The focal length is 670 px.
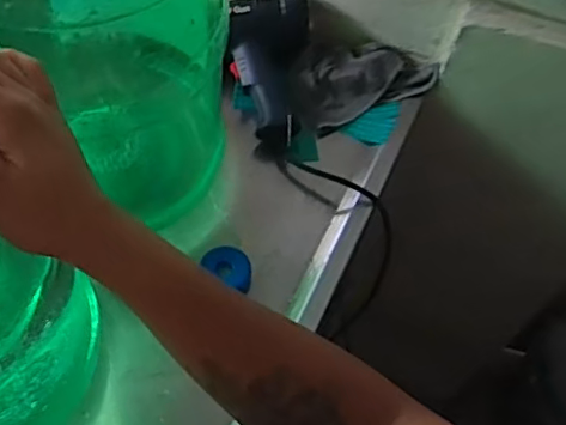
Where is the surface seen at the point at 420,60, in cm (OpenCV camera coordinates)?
(16.2, -18.1, 87.4)

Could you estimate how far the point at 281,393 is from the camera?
0.39 meters

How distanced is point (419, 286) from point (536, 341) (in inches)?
9.64

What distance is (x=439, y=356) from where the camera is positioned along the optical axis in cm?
128.5

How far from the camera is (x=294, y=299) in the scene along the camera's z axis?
71.4 centimetres

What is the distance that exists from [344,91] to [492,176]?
30.0 cm

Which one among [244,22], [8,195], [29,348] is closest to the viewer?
[8,195]

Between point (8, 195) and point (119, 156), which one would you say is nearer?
point (8, 195)

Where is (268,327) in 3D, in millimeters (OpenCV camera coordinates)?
(-10, 70, 405)

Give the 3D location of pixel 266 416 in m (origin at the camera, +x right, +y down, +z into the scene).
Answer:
(-0.011, 0.124, 0.401)

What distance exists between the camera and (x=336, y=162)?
2.671ft

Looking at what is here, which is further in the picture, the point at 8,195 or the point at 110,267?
the point at 110,267

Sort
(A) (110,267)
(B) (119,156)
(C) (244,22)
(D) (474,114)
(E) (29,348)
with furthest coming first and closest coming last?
(D) (474,114) > (C) (244,22) > (B) (119,156) > (E) (29,348) > (A) (110,267)

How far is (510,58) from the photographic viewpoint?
86.7cm

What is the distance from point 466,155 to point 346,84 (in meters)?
0.27

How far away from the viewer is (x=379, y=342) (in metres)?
1.31

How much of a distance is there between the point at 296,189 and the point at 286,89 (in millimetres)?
120

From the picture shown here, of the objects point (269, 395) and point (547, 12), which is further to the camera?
point (547, 12)

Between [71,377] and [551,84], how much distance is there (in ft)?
2.05

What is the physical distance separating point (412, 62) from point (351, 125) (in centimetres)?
12.0

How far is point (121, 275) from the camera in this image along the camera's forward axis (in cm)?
37.7

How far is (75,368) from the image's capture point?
0.63 m

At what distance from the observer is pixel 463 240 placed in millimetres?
1135
